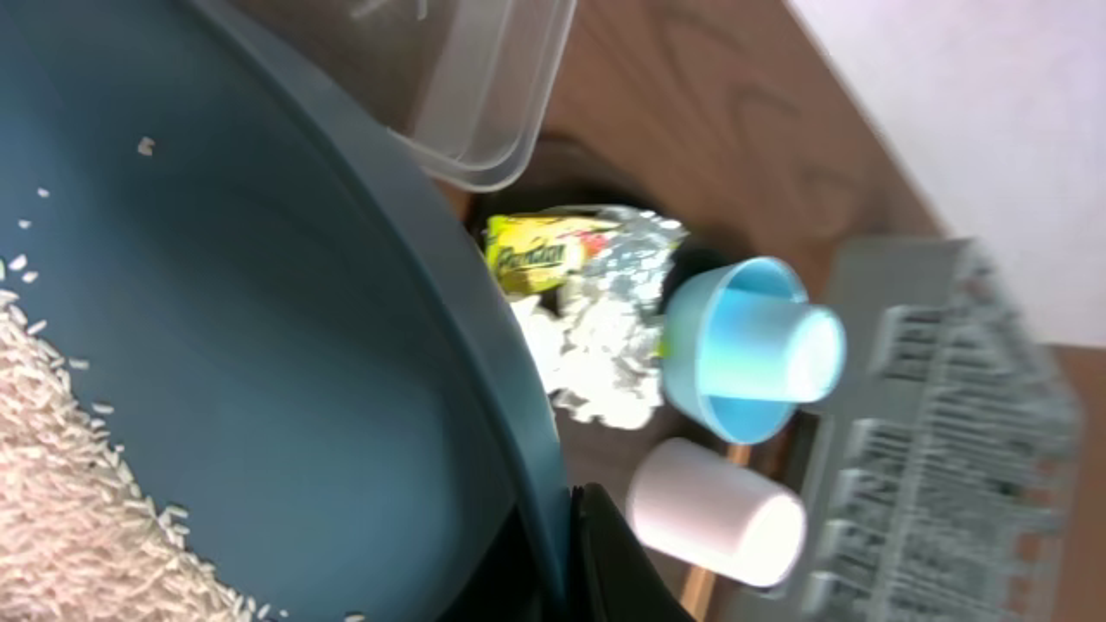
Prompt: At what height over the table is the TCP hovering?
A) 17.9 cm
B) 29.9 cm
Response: A

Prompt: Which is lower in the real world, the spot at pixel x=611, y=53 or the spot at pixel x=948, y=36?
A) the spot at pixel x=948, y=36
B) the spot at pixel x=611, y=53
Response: B

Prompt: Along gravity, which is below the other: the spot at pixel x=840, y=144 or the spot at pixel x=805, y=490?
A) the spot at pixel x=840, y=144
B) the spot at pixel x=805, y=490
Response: A

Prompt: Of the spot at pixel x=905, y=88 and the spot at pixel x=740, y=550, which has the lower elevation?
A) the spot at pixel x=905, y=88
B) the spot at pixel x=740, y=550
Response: A

